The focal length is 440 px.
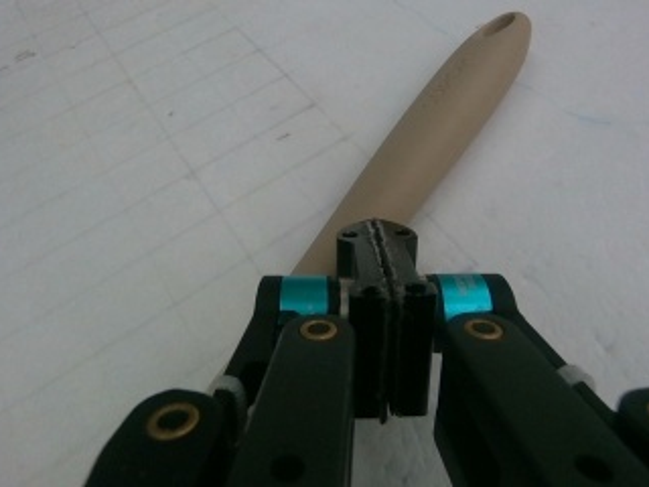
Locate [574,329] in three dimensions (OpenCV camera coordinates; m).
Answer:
(0.060, 0.021, 0.105)

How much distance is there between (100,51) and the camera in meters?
0.181

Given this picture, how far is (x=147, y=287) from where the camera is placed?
0.123m

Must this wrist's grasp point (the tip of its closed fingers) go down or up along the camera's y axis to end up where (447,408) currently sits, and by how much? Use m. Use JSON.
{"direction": "down", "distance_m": 0.020}

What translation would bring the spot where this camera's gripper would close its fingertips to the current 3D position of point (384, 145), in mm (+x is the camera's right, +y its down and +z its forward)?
(7, -34, 10)

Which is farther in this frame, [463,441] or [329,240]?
[329,240]

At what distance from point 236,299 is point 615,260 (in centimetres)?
10.0

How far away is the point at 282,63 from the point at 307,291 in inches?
4.53

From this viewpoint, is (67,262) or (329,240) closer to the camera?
(329,240)

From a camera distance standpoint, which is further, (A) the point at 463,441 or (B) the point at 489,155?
(B) the point at 489,155

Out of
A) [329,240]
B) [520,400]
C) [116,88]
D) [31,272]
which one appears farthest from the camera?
[116,88]

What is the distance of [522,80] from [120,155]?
0.456ft

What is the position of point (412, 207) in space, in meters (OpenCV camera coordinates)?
(0.023, -0.009, 0.113)

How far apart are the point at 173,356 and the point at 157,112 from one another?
3.61 inches

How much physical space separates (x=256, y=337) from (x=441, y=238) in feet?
0.218

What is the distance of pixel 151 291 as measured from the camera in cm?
12.2

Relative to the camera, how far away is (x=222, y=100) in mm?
159

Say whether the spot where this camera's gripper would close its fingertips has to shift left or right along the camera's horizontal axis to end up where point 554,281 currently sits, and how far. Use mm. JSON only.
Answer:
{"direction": "right", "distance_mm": 50}

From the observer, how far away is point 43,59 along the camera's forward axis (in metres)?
0.182

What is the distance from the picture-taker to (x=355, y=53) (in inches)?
6.47

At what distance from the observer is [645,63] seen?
14.7 cm

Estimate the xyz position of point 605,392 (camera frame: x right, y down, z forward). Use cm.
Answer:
(6.3, 3.3, 9.8)

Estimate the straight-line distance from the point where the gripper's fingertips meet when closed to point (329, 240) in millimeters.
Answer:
14

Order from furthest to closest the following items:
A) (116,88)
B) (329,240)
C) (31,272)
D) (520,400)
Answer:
(116,88), (31,272), (329,240), (520,400)

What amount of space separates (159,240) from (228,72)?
7.4 cm

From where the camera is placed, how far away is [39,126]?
0.161 m

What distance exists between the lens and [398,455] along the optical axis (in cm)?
9.5
